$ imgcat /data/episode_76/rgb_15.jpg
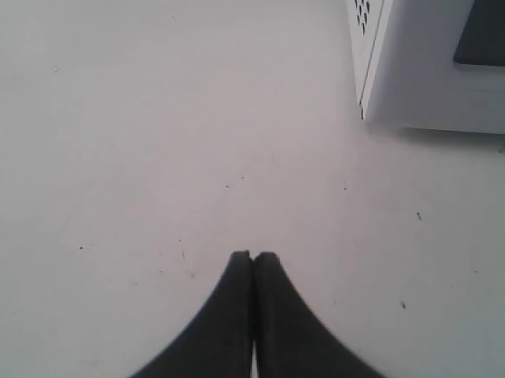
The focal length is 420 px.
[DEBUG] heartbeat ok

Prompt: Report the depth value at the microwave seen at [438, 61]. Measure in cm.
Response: ~30.6 centimeters

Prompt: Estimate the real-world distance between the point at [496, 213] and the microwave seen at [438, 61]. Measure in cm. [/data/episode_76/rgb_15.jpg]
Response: ~11.9 centimeters

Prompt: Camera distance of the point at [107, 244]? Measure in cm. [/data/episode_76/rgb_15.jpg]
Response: ~29.0 centimeters

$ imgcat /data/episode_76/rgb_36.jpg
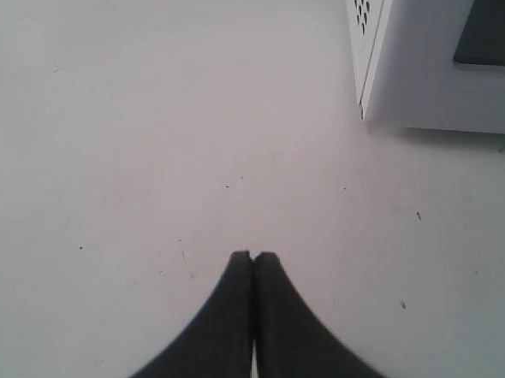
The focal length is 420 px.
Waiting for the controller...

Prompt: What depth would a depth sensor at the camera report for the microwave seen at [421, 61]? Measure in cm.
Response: ~30.7 centimeters

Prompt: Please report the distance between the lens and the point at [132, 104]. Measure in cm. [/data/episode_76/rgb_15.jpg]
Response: ~40.9 centimeters

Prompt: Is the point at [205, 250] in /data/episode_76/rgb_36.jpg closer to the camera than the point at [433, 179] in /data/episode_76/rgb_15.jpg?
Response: yep

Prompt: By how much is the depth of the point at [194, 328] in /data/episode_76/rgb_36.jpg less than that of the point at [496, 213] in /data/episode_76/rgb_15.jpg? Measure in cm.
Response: 23.5 centimeters

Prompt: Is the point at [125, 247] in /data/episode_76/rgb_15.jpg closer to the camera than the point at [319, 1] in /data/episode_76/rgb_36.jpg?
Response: yep

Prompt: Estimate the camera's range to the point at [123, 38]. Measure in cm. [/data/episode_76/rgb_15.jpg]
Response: ~50.6 centimeters

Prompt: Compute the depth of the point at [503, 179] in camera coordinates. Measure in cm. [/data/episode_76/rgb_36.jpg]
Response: ~34.1 centimeters

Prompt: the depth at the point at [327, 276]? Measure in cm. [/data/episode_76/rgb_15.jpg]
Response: ~27.3 centimeters

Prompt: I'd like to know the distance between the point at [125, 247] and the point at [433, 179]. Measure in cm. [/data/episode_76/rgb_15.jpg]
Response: ~24.0 centimeters

